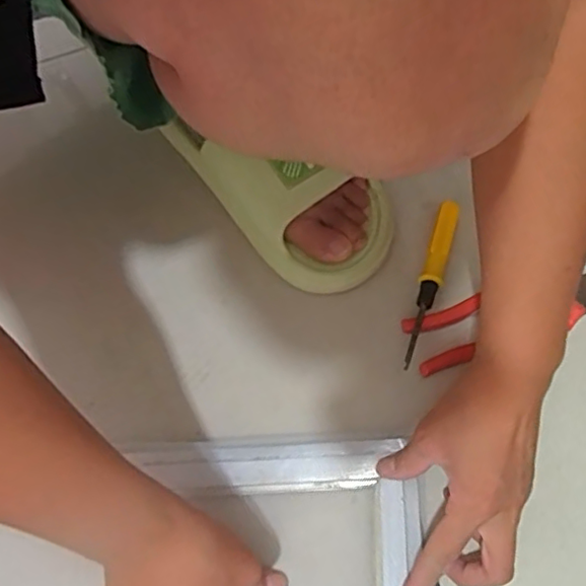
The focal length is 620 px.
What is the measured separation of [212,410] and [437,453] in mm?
174

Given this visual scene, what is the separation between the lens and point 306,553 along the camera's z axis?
0.41 m

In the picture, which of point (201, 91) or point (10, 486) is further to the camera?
point (10, 486)

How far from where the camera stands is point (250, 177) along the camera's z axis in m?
0.48

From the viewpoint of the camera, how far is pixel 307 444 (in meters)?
0.43

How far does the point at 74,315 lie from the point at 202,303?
9.3 centimetres

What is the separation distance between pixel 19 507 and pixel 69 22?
0.24 m

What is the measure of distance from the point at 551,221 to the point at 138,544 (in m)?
0.26

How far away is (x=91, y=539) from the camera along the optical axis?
0.31 metres

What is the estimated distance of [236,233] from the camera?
538 millimetres

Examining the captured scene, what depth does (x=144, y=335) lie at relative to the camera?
0.50m

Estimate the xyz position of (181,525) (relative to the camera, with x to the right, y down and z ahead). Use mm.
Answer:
(-51, 119, 332)

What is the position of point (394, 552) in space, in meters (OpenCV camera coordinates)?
(0.068, 0.165, 0.386)

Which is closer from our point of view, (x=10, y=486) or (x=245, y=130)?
(x=245, y=130)

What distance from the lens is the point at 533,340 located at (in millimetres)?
317

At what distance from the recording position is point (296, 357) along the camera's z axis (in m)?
0.47

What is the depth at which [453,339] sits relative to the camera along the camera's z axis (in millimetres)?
449

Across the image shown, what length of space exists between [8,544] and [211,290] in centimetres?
21.1

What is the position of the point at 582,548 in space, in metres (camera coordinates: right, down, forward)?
(0.190, 0.167, 0.371)

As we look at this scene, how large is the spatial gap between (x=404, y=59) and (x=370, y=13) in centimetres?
1.6
